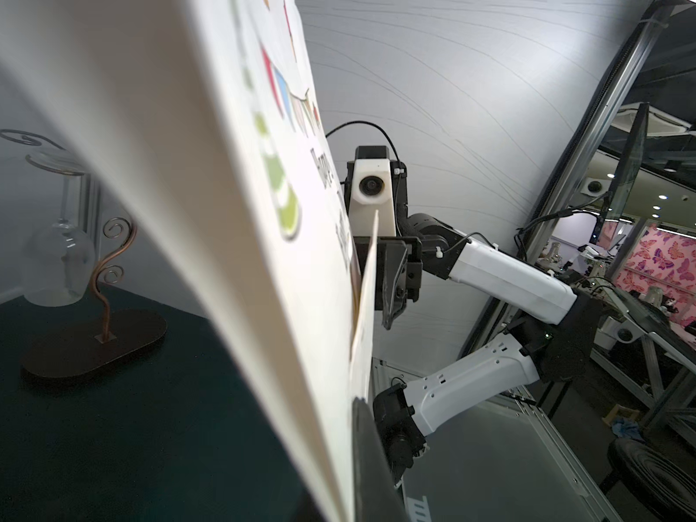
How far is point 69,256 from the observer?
0.38 meters

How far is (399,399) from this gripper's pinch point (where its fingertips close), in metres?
0.44

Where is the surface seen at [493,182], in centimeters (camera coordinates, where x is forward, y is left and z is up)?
(66.6, -33.4, 16.9)

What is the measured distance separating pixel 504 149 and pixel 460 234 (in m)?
0.40

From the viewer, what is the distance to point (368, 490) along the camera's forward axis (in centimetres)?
6.2

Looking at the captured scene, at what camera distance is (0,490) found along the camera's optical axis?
0.34 m

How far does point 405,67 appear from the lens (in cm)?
59.9

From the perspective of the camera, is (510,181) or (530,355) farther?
(510,181)

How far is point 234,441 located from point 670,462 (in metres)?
1.59

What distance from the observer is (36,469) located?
0.37 metres

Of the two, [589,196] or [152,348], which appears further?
[589,196]

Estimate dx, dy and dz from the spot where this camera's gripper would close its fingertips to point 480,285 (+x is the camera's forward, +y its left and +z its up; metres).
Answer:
(0.299, -0.178, 0.017)

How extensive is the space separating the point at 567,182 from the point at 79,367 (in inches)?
39.10

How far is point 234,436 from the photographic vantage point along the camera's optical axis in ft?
1.61

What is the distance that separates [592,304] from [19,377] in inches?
33.61

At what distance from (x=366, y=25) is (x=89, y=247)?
608 millimetres

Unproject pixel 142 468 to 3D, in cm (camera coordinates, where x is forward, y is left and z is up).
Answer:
(40.8, 28.2, -26.6)

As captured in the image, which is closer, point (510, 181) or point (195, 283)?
point (195, 283)

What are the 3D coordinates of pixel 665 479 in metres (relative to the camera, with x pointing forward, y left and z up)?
(1.018, -1.081, -0.695)

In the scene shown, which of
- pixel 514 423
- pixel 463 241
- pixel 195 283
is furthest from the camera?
pixel 514 423

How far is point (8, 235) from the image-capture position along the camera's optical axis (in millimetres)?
552

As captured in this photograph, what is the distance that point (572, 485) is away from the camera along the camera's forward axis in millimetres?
658

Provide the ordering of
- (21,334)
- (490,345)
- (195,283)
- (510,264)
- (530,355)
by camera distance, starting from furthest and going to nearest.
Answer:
(21,334) > (490,345) > (530,355) > (510,264) > (195,283)

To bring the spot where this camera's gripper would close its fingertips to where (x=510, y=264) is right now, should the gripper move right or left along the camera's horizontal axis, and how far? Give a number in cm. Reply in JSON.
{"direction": "right", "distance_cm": 21.9}

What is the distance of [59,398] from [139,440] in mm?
139

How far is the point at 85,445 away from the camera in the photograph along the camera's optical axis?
0.41m

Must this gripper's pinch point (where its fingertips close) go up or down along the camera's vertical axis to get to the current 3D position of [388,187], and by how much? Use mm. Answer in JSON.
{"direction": "up", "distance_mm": 109}
